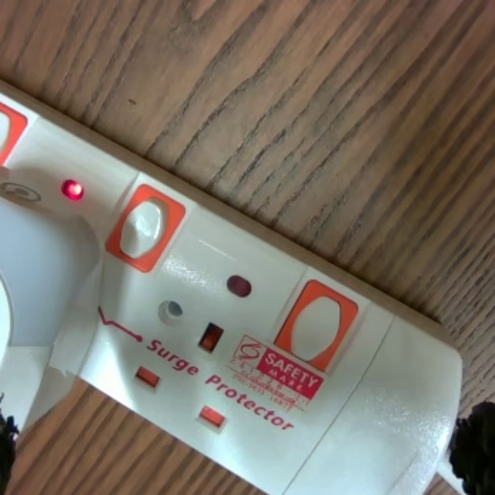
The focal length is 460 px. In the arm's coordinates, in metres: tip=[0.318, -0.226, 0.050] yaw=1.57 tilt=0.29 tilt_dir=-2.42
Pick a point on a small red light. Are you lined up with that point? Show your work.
Small red light: at (72, 189)
Where the gripper would land: (267, 358)
Offset right in the picture: about -0.057 m
Offset up in the picture: about 0.045 m
Picture right, in the arm's axes = (cos(yaw), sin(yaw)) = (cos(1.57), sin(1.57)) = (0.001, 1.000)
Picture up, in the arm's axes = (-sin(yaw), cos(yaw)) = (-1.000, 0.001)
Move = offset right * picture right + offset up * picture up = -0.057 * (0.001, 1.000) + 0.045 * (-1.000, 0.001) = (-0.045, -0.057) m
Target = tip + move = (0.318, -0.226) + (-0.045, -0.057) = (0.273, -0.283) m
Distance to move = sqrt((-0.045)^2 + (-0.057)^2) = 0.073 m
Lined up (within 0.02 m)? 0.073 >= 0.02, so no
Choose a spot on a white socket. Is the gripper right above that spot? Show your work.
White socket: at (220, 328)
Where the gripper would land: (267, 358)
Offset right in the picture: about -0.013 m
Offset up in the picture: about 0.007 m
Picture right, in the arm's axes = (cos(yaw), sin(yaw)) = (cos(1.57), sin(1.57)) = (0.001, 1.000)
Picture up, in the arm's axes = (-sin(yaw), cos(yaw)) = (-1.000, 0.001)
Move = offset right * picture right + offset up * picture up = -0.013 * (0.001, 1.000) + 0.007 * (-1.000, 0.001) = (-0.007, -0.013) m
Target = tip + move = (0.318, -0.226) + (-0.007, -0.013) = (0.311, -0.239) m
Distance to move = sqrt((-0.007)^2 + (-0.013)^2) = 0.015 m
Lined up (within 0.02 m)? 0.015 < 0.02, so yes
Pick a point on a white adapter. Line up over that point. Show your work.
White adapter: at (49, 264)
Where the gripper would land: (267, 358)
Offset right in the picture: about -0.047 m
Offset up in the picture: about 0.029 m
Picture right, in the arm's axes = (cos(yaw), sin(yaw)) = (cos(1.57), sin(1.57)) = (0.001, 1.000)
Picture up, in the arm's axes = (-sin(yaw), cos(yaw)) = (-1.000, 0.001)
Move = offset right * picture right + offset up * picture up = -0.047 * (0.001, 1.000) + 0.029 * (-1.000, 0.001) = (-0.029, -0.047) m
Target = tip + move = (0.318, -0.226) + (-0.029, -0.047) = (0.289, -0.273) m
Distance to move = sqrt((-0.029)^2 + (-0.047)^2) = 0.055 m
Lined up before moving (within 0.02 m)? 0.055 >= 0.02, so no
